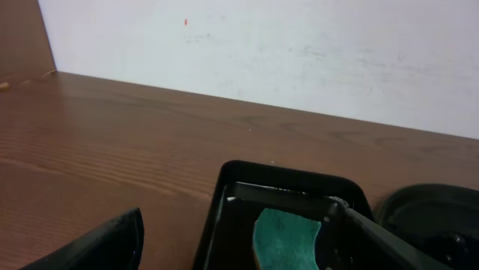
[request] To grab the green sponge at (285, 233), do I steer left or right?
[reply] Pretty sure it's right.
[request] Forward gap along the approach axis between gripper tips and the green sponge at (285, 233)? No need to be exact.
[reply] About 11 cm.
